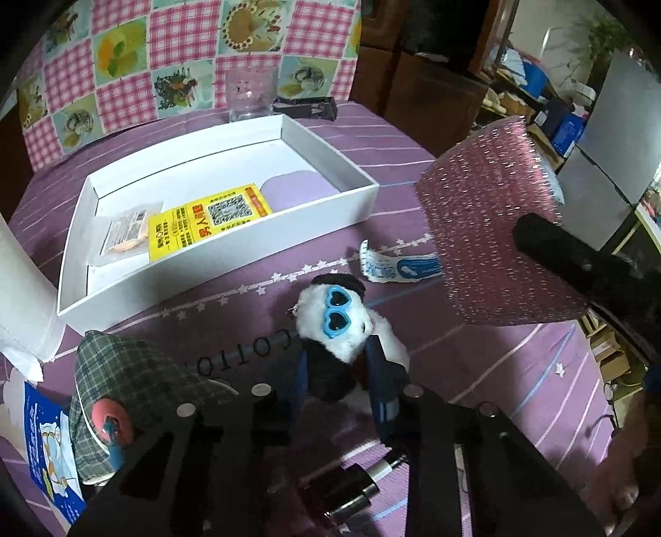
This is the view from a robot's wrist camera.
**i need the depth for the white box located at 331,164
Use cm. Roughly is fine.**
Maybe 24 cm.

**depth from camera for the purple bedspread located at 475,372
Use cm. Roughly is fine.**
16 cm, roughly.

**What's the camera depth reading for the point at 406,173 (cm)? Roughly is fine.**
Approximately 30 cm.

